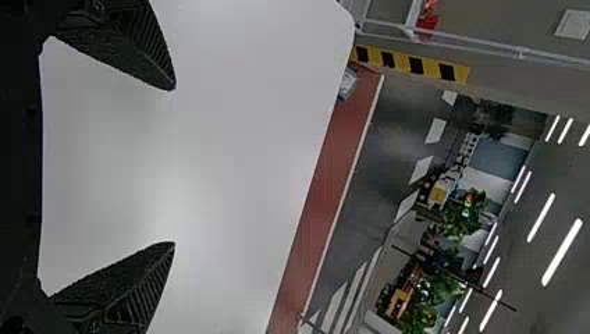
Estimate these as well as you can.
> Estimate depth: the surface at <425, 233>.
922 cm
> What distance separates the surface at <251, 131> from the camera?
37 cm
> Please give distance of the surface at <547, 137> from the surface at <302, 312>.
908 cm
